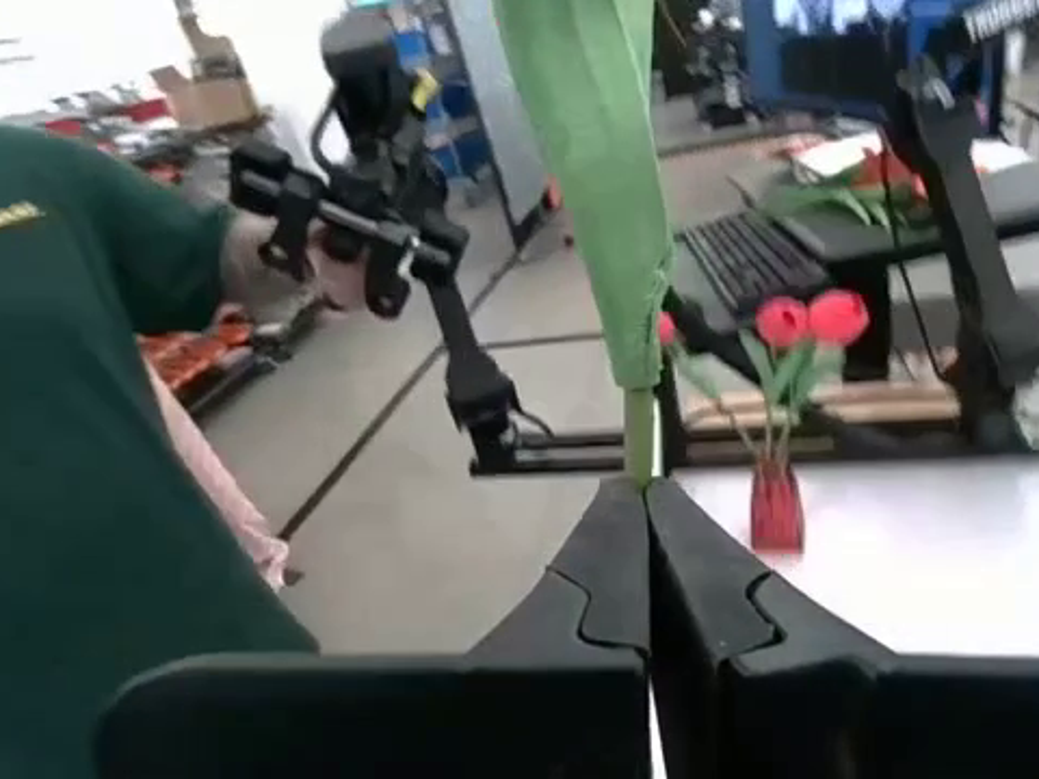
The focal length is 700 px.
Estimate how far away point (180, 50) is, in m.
3.739
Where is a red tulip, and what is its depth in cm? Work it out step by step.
Pixel: (836, 310)
Endpoints: (810, 318), (869, 318)
Size in the image = 869 - 810 = 59 px
Real size: about 4.1 cm
Distance from the camera = focal length * real size / size in the image = 700 * 4.1 / 59 = 48.6 cm
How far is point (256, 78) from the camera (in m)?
3.916
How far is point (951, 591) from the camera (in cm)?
64.3
